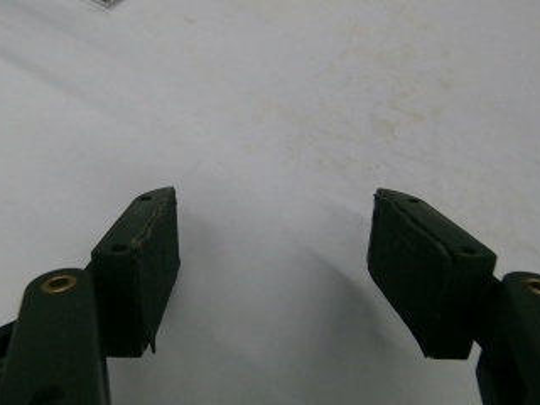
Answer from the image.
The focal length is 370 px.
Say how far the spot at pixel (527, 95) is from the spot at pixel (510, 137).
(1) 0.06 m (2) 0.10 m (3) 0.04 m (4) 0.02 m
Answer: 3
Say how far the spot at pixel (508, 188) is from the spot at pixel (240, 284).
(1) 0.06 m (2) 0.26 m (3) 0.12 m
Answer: 3
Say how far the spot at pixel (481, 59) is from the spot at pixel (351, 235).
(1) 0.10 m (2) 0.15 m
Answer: 2
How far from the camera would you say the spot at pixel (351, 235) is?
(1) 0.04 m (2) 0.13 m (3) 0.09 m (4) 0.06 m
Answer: 2
